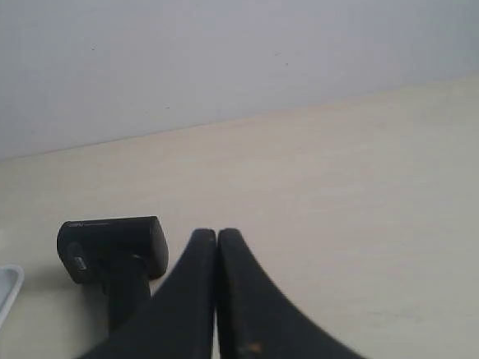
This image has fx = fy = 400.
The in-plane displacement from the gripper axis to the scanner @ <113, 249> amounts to 9.0 centimeters to the left and 14.2 centimeters down.
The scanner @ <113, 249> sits 27.0 centimeters from the gripper's fingertips.
